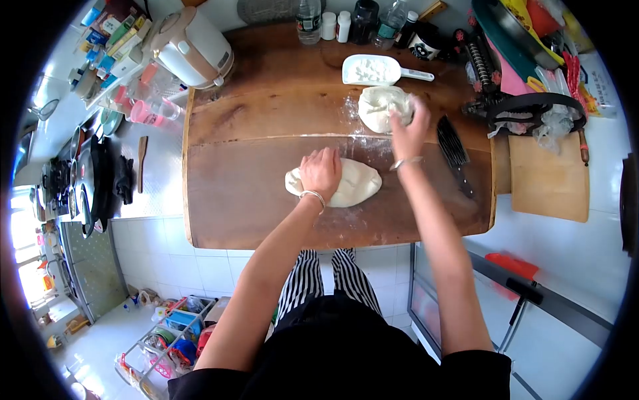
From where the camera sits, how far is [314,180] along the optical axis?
1.392ft

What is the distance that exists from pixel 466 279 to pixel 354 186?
0.299 metres

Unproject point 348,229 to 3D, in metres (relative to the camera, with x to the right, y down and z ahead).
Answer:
(0.056, 0.061, 0.502)

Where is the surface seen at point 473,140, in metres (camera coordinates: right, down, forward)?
(0.468, -0.205, 0.500)

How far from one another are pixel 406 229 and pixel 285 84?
495 millimetres

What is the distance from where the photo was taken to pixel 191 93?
1.481 ft

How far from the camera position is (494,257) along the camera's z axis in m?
0.602

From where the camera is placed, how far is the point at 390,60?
16.19 inches

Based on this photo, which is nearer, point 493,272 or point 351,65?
point 351,65

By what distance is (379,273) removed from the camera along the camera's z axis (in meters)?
1.361

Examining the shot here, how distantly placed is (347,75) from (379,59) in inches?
3.87

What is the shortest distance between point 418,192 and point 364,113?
0.225 metres

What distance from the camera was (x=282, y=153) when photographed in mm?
477

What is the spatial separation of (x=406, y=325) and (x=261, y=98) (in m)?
1.773

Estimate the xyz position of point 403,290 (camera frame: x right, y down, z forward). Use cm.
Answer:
(57.8, 63.9, 135.7)

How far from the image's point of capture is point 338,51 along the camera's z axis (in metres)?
0.451

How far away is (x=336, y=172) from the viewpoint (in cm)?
42.1

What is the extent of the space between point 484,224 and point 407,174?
1.418 ft

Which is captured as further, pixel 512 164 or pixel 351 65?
pixel 512 164

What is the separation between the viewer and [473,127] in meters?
0.498
